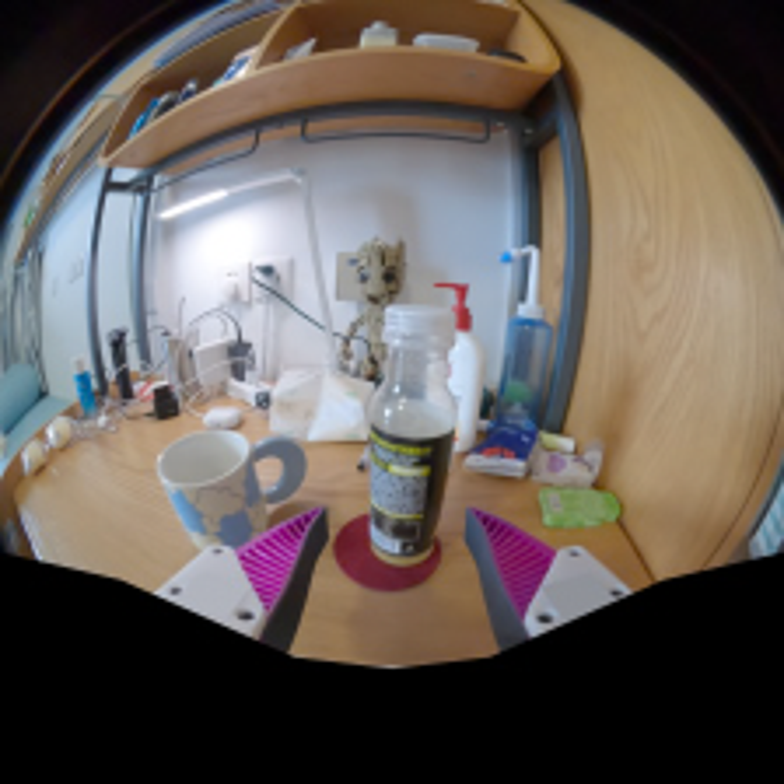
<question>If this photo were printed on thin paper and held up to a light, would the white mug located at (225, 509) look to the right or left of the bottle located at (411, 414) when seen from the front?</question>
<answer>left</answer>
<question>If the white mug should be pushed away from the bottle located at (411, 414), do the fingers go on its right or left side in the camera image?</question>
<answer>right</answer>
